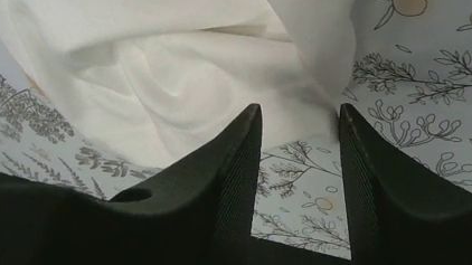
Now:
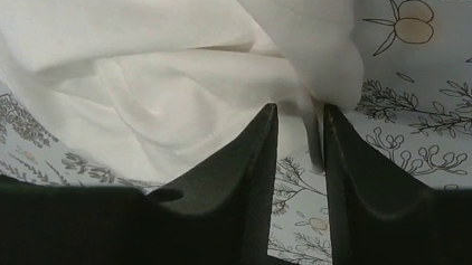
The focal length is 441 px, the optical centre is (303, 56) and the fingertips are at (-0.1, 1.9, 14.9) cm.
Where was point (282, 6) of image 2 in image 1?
out of view
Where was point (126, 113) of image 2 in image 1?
[147, 96]
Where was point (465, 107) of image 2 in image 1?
[457, 74]
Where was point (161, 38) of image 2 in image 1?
[182, 20]
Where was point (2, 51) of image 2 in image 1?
[33, 38]
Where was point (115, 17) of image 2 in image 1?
out of view
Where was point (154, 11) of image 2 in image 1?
out of view
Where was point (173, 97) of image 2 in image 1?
[193, 76]
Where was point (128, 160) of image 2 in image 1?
[143, 148]
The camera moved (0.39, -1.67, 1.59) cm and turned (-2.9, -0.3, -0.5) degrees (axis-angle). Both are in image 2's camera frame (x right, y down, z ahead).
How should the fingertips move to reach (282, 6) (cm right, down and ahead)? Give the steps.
Same point in image 1: out of view, so can't triangulate
Estimated depth ≈ 13.1 cm
Right of the camera = (x - centre x) × depth / focal length = (282 - 303) × 13.1 / 441 = -0.6 cm
Down from the camera = (y - centre y) × depth / focal length = (6 - 56) × 13.1 / 441 = -1.5 cm
Offset = (right, down, depth) - fingertips = (-0.6, -1.5, 13.1) - (-0.1, 1.9, 14.9) = (-0.5, -3.4, -1.8) cm
Would closing now pinch that exact spot? no
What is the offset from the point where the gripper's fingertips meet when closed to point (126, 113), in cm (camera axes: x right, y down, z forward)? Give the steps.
Same point in image 1: (147, 96)
Lens distortion: small
Without the rotation = (147, 96) rotated by (2.9, 0.3, 0.5) degrees = (150, 72)
Shift in y = 72 - 113 = -41 px
Pixels from centre = 72 - 56 = 16 px
Depth = (focal length × move down - pixels from centre × move ahead) / shift = (441 × (-1.67) - 16 × 1.59) / (-41) = (-736.47 - 25.44) / (-41) = -761.91 / (-41) = 18.6 cm
Right of the camera = (x - centre x) × depth / focal length = (126 - 303) × 18.6 / 441 = -7.5 cm
Down from the camera = (y - centre y) × depth / focal length = (113 - 56) × 18.6 / 441 = 2.4 cm
Offset = (right, down, depth) - fingertips = (-7.5, 2.4, 18.6) - (-0.1, 1.9, 14.9) = (-7.4, 0.5, 3.7) cm
Would closing now pinch that exact spot? no
